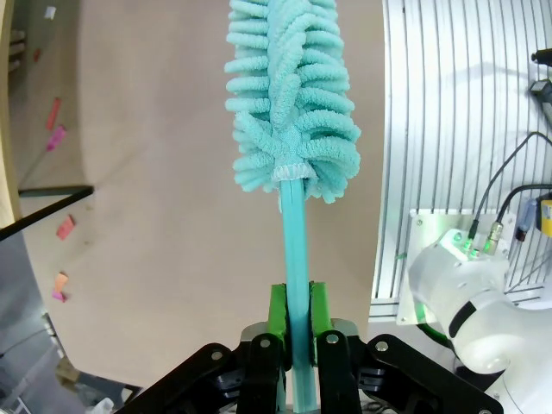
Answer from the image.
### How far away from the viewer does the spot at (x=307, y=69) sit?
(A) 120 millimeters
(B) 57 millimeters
A

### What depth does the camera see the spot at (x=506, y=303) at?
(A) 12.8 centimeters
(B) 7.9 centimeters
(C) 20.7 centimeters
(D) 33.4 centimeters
D

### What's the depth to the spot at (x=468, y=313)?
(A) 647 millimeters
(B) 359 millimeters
B

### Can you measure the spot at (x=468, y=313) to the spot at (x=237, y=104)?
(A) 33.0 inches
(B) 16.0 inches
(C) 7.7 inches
B

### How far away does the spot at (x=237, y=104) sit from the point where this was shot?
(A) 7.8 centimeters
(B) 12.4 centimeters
B

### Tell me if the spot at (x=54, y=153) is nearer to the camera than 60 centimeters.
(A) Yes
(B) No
A

